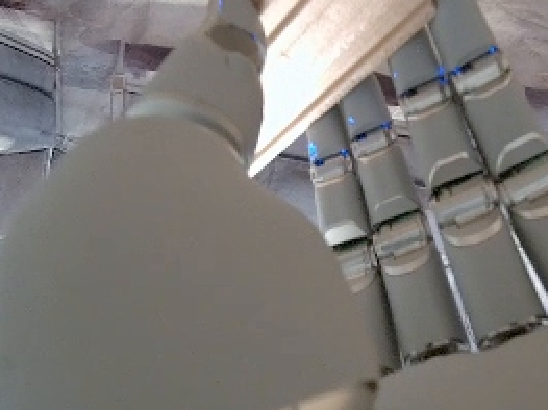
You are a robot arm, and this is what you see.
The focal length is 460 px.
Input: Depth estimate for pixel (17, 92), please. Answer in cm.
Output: About 94.2 cm.
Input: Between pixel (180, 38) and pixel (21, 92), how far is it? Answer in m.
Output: About 0.378 m.
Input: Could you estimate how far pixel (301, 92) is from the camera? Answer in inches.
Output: About 5.6 in.
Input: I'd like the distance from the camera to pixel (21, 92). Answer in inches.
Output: About 37.1 in.
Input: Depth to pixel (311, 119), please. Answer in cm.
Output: About 14.7 cm.
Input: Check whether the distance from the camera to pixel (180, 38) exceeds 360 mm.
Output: Yes.
